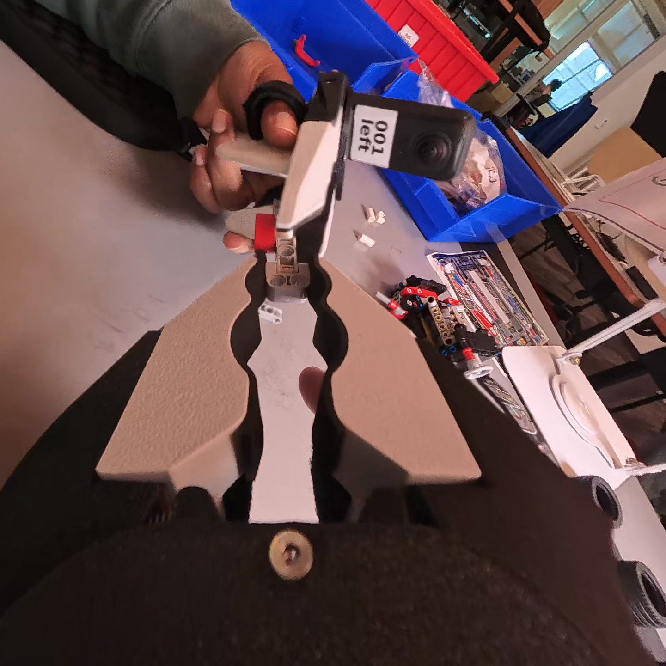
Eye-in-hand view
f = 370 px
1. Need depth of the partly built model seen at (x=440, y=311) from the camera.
It's roughly 335 mm from the lens.
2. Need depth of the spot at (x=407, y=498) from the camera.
It's roughly 67 mm from the lens.
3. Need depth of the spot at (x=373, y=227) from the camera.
It's roughly 414 mm from the lens.
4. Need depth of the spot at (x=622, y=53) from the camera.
It's roughly 4781 mm from the lens.
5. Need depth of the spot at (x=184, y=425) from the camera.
It's roughly 71 mm from the lens.
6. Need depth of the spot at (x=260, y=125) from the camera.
It's roughly 187 mm from the lens.
